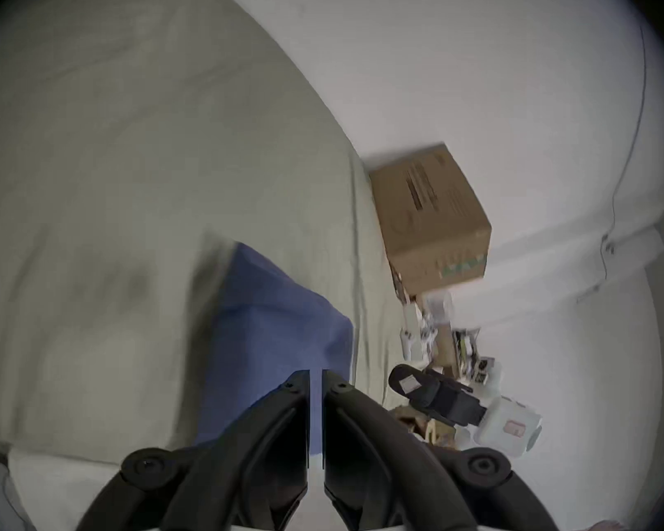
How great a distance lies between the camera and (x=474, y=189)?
1.390 metres

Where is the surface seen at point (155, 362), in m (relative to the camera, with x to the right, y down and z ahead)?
(-0.124, 0.068, 0.124)

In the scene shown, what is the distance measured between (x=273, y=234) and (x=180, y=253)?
0.144 m

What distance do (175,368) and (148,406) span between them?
37 millimetres

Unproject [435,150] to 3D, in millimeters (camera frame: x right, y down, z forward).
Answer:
(593, -659, 1156)

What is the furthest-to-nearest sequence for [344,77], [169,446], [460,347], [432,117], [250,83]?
[460,347], [432,117], [344,77], [250,83], [169,446]

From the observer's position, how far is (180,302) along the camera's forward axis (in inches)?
6.27

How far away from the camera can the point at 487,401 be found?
0.211 metres

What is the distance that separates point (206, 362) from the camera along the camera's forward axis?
0.537ft

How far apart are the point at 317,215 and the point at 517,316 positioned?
3.313 meters

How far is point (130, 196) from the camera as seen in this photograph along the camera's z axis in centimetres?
13.4

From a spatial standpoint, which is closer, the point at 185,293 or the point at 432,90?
the point at 185,293

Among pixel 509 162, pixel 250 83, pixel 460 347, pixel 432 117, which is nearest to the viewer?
pixel 250 83

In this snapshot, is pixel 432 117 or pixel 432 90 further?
pixel 432 117

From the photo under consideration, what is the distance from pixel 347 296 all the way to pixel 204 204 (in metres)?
0.329

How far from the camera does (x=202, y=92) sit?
0.232 metres

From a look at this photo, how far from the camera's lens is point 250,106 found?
0.334 meters

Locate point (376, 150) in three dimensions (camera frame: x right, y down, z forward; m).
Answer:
(0.248, -0.629, 1.178)

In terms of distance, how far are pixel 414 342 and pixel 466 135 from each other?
3.710ft

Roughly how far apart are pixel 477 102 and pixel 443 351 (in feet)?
5.873

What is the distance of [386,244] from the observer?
1.062m

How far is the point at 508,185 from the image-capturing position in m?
1.301

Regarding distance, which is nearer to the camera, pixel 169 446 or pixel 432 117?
pixel 169 446
